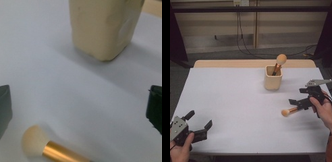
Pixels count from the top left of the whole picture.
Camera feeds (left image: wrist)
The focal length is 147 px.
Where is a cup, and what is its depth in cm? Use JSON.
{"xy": [105, 27], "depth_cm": 17.6}
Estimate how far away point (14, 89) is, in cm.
21.9
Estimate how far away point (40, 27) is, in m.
0.306
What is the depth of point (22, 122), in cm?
18.8
